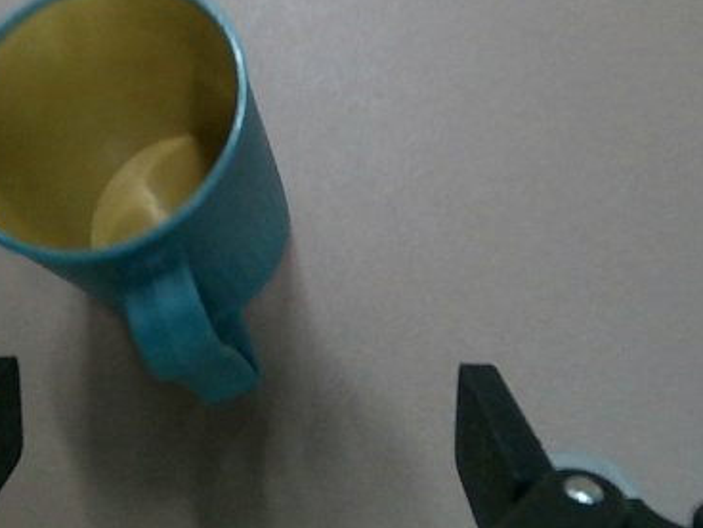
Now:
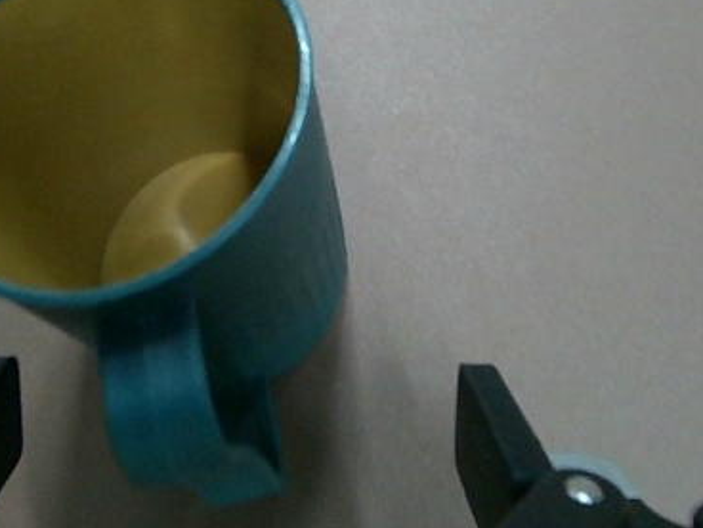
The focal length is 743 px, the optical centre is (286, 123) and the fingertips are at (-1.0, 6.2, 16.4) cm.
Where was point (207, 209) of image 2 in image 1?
[170, 184]
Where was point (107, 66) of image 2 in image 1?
[85, 80]
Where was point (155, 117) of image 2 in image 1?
[124, 114]
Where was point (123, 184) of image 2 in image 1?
[103, 168]
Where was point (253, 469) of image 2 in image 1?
[238, 365]
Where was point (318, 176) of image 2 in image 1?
[260, 151]
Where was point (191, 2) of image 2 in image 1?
[147, 27]
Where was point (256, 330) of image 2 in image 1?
[228, 266]
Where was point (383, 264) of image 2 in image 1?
[316, 210]
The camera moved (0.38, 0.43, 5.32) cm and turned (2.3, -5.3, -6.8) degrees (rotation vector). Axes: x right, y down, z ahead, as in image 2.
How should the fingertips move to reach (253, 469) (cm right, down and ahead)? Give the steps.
Same point in image 1: (238, 365)
Lens distortion: small
With the camera's turn undone = (238, 365) rotated by (-2.3, 5.3, 6.8) degrees = (276, 394)
Parallax in y = 394 - 469 = -75 px
Pixels from centre = 394 - 123 = 271 px
Depth = (focal length * move down - pixels from centre * move ahead) / parallax = (743 * 0.43 - 271 * 5.32) / (-75) = (319.49 - 1441.72) / (-75) = -1122.23 / (-75) = 15.0 cm
Right of the camera = (x - centre x) * depth / focal length = (253 - 286) * 15.0 / 743 = -0.7 cm
Down from the camera = (y - centre y) * depth / focal length = (469 - 123) * 15.0 / 743 = 7.0 cm
From the fingertips = (right, down, depth) - fingertips = (-0.7, 7.0, 15.0) - (-1.0, 6.2, 16.4) = (0.3, 0.8, -1.4) cm
Between the fingers? yes
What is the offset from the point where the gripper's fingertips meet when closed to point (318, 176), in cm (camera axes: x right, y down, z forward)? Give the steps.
Same point in image 1: (260, 151)
Lens distortion: small
With the camera's turn undone = (260, 151) rotated by (-2.3, 5.3, 6.8) degrees = (324, 182)
Parallax in x = 324 - 318 = 6 px, too small to triangulate
Depth ≈ 14.5 cm
Right of the camera = (x - centre x) * depth / focal length = (318 - 286) * 14.5 / 743 = 0.6 cm
Down from the camera = (y - centre y) * depth / focal length = (176 - 123) * 14.5 / 743 = 1.0 cm
From the fingertips = (right, down, depth) - fingertips = (0.6, 1.0, 14.5) - (-1.0, 6.2, 16.4) = (1.6, -5.2, -1.9) cm
Between the fingers? no
